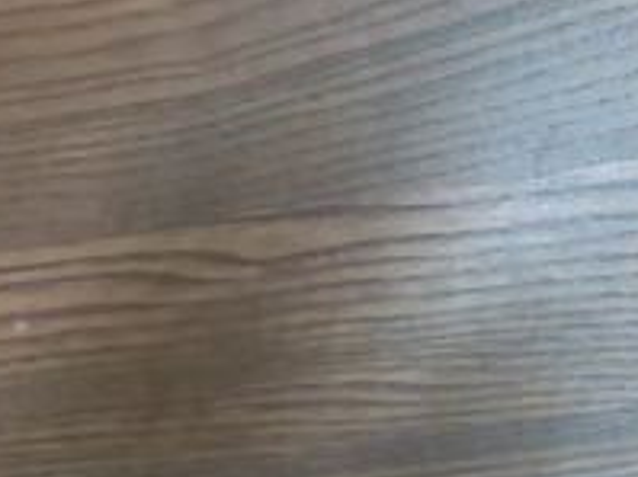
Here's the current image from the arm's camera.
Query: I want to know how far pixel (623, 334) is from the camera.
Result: About 31.2 cm
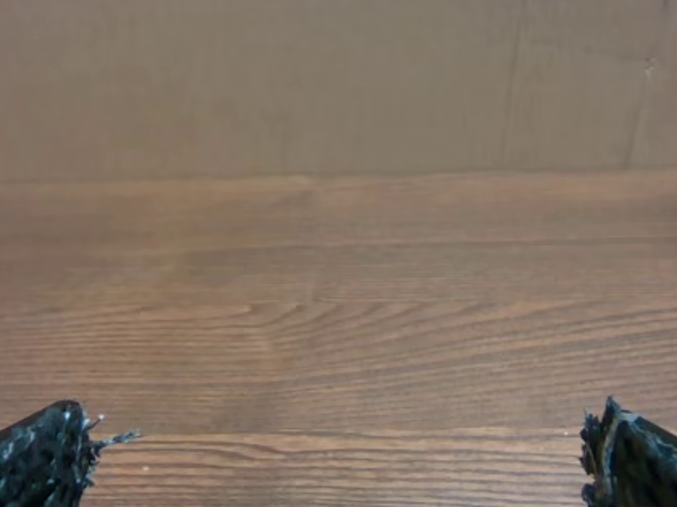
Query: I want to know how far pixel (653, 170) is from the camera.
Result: About 59.3 cm
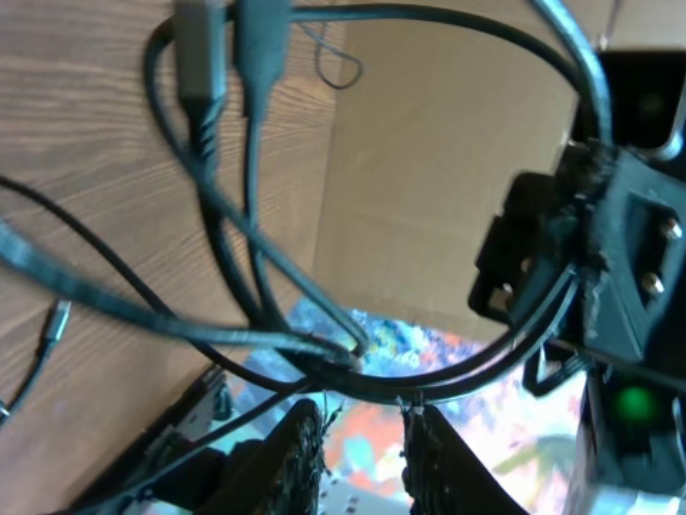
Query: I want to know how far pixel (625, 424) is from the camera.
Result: About 24.9 cm
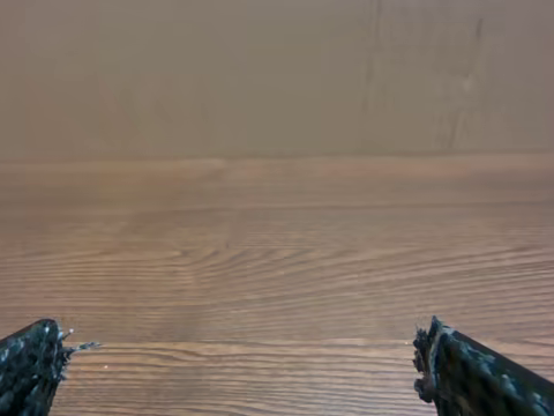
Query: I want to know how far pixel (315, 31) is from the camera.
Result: About 53.5 cm
